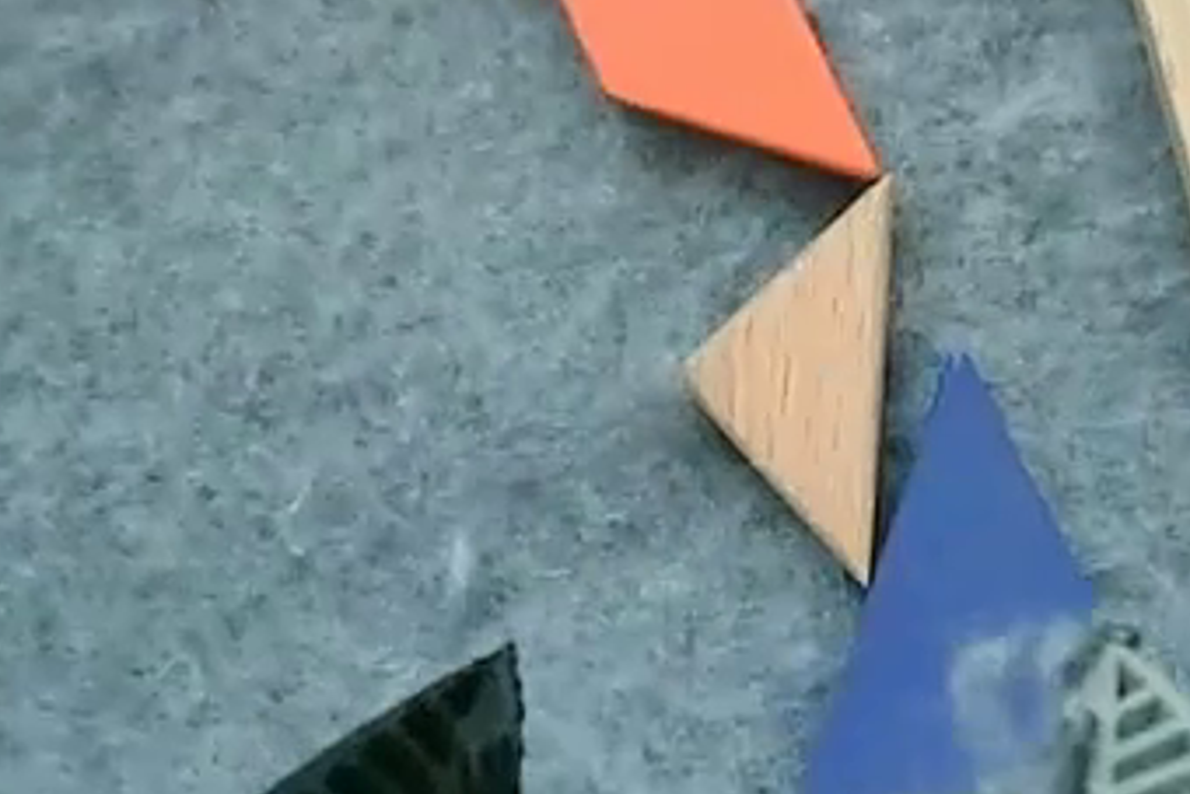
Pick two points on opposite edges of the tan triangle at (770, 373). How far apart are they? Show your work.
Real size ≈ 2.3 cm
Opposite edges: (690, 369), (882, 380)
Size in pixels = √((882 − 690)² + (380 − 369)²) = 192 px
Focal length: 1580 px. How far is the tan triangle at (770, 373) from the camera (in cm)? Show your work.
Depth = focal length × real size ÷ size in pixels = 1580 × 2.3 ÷ 192 = 18.9 cm
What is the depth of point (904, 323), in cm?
19.3
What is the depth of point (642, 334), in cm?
20.2
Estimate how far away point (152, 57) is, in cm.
21.9
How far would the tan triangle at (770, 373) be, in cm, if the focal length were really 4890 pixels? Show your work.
Depth = focal length × real size ÷ size in pixels = 4890 × 2.3 ÷ 192 = 58.6 cm
